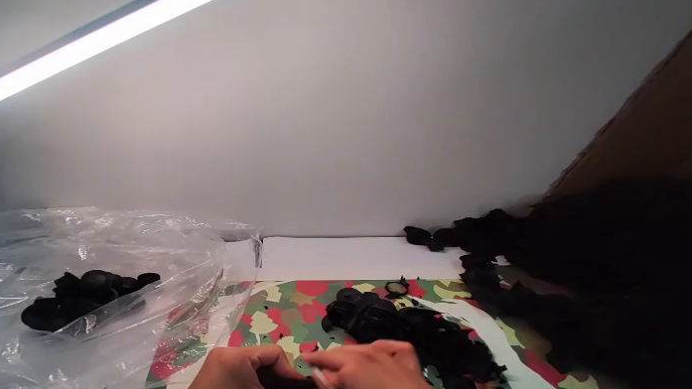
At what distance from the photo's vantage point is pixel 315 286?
442mm

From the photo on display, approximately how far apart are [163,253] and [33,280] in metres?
0.198

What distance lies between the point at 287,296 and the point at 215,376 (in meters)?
0.224

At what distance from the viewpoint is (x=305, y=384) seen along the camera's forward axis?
22.3cm

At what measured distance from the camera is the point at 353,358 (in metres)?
0.213

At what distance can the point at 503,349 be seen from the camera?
1.261 ft

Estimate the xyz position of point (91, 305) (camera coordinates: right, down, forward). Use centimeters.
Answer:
(-32.0, 18.4, 30.4)

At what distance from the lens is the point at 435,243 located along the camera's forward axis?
590 mm

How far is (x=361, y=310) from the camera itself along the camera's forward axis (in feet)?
1.221

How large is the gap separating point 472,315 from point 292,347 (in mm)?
242

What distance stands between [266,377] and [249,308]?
17.4 centimetres

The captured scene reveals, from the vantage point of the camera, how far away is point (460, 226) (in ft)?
1.990

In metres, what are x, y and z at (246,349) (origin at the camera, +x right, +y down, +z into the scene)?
(-0.076, 0.165, 0.214)

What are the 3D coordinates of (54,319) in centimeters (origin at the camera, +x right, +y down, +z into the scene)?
(-34.7, 19.7, 27.1)

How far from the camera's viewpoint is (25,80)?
0.718ft

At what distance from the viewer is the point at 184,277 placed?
0.353 metres
